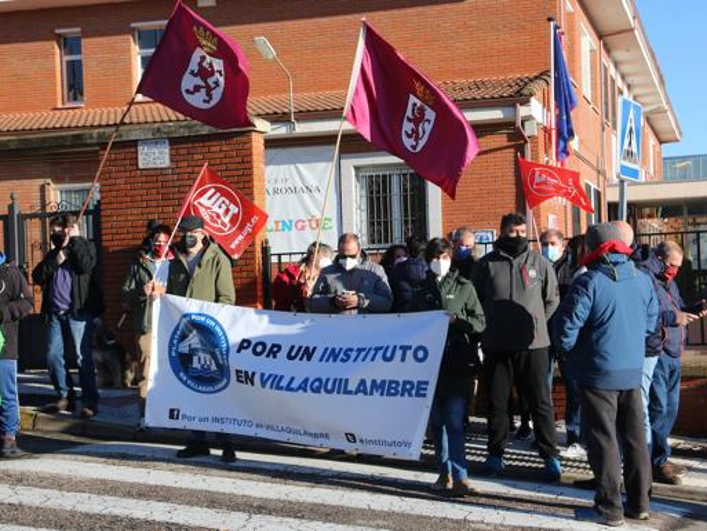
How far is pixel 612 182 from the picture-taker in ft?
95.0

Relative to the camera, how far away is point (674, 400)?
26.8 feet

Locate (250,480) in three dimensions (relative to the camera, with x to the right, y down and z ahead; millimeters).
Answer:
(-751, 1562, 7444)

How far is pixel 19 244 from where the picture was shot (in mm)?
12452

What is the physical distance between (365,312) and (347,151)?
11757 millimetres

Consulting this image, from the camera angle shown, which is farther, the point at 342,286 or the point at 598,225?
the point at 342,286

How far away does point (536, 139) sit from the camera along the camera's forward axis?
19.3 meters

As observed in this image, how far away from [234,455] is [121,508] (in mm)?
1794

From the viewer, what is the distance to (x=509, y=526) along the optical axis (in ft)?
20.8

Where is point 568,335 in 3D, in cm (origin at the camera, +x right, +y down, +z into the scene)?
(137, 45, 657)

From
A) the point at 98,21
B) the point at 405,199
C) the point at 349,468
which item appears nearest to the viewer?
the point at 349,468

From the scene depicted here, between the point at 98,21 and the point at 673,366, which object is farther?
the point at 98,21

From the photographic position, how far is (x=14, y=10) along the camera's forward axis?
2439cm

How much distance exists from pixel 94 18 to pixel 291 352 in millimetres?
18518

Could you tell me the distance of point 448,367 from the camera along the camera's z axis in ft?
24.3

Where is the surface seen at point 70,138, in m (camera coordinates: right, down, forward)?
(-3.40, -1.53, 12.27)

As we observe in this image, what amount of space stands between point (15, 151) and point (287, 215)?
7742 mm

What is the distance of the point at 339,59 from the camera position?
73.6 ft

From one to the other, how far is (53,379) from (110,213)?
2268 mm

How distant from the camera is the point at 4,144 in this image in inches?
521

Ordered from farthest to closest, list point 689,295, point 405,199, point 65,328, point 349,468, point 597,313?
point 405,199 → point 689,295 → point 65,328 → point 349,468 → point 597,313

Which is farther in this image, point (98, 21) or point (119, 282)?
point (98, 21)

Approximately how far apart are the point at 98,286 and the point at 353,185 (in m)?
10.6
